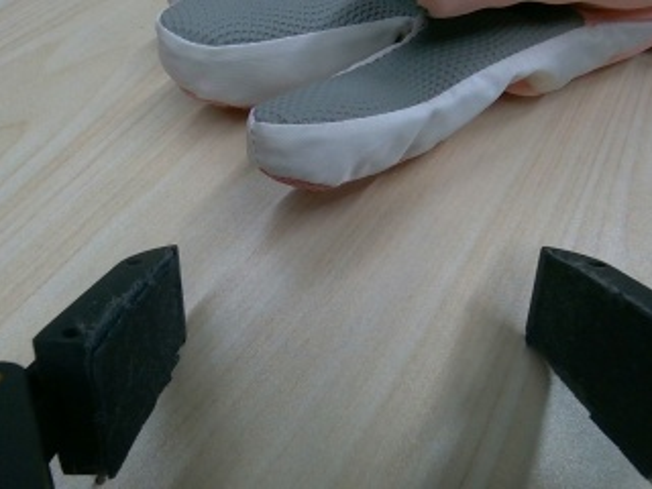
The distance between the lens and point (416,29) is 12 centimeters.
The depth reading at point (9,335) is 10 centimeters.
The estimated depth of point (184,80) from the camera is 12 centimeters.
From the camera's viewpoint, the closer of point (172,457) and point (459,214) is point (172,457).
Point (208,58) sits 11 centimeters from the camera.
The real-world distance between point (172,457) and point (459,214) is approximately 9 centimeters.
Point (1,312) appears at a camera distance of 10 centimeters.
